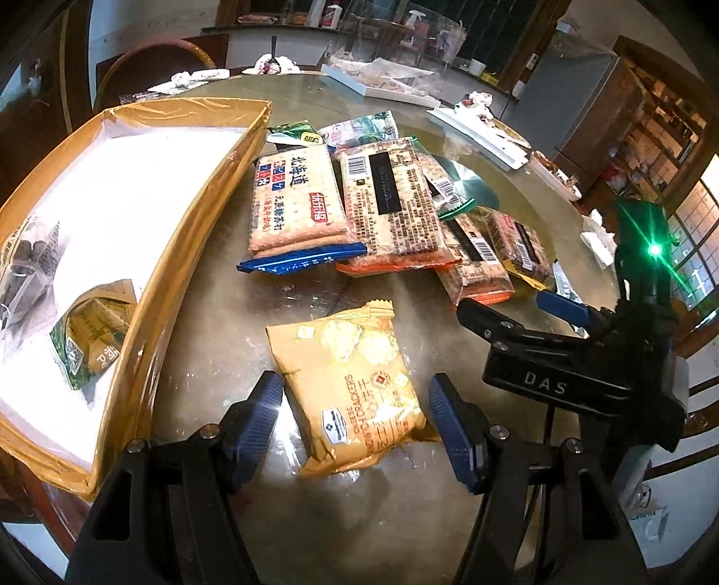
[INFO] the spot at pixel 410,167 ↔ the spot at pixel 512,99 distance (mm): 1912
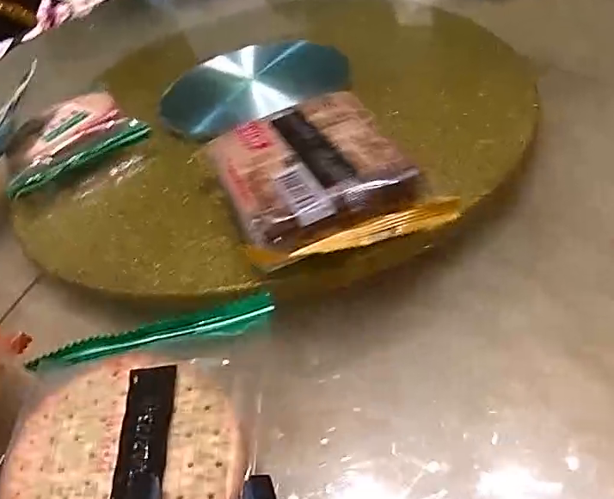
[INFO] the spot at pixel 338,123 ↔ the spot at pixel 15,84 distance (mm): 466
